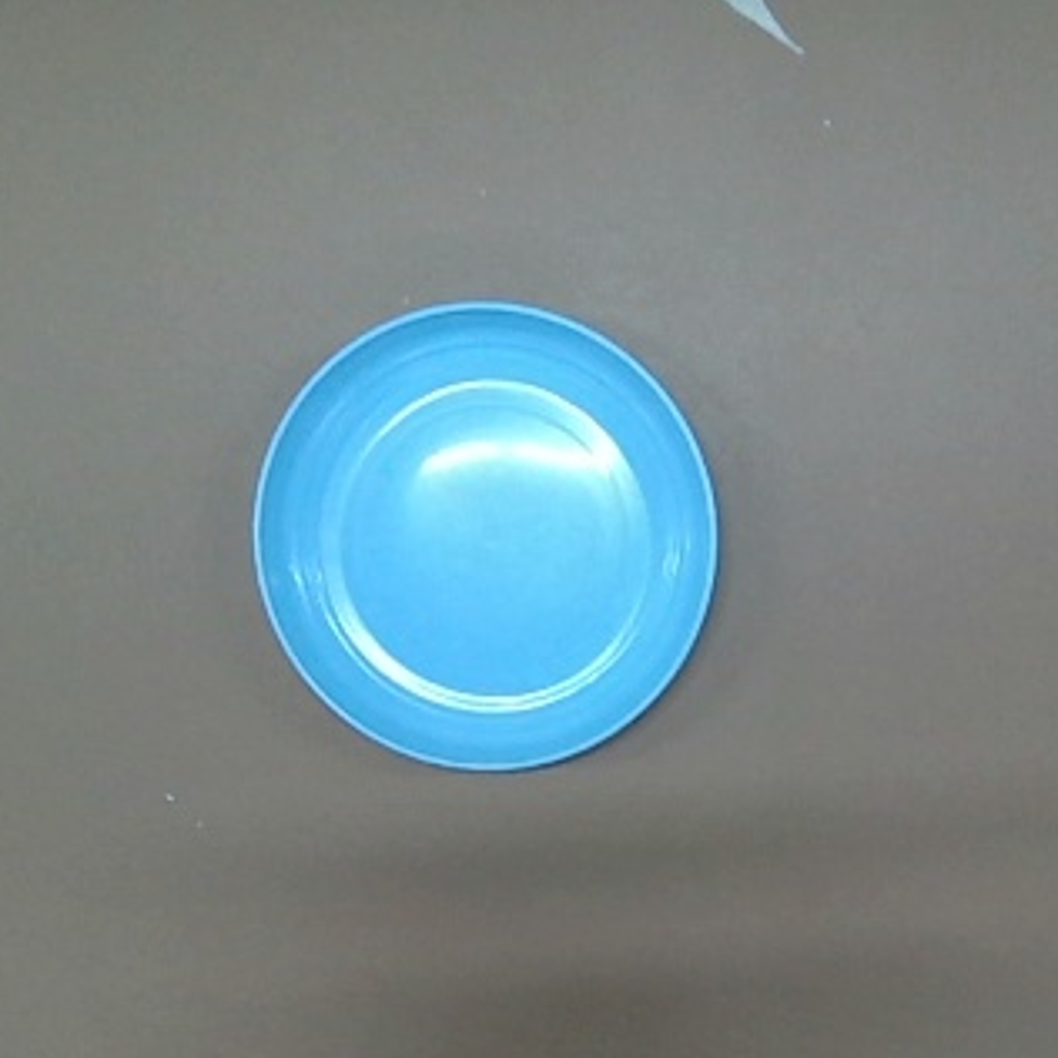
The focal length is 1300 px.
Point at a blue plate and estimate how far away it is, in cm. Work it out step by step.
Location: (487, 544)
Endpoints: (485, 303), (485, 768)
Apparent span = 768 − 303 = 465 px
Physical span ≈ 20.0 cm
Distance = focal length × physical span / apparent span = 1300 × 20.0 / 465 = 55.9 cm
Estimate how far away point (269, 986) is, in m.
0.605
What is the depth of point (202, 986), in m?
0.605
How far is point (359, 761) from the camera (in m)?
0.591
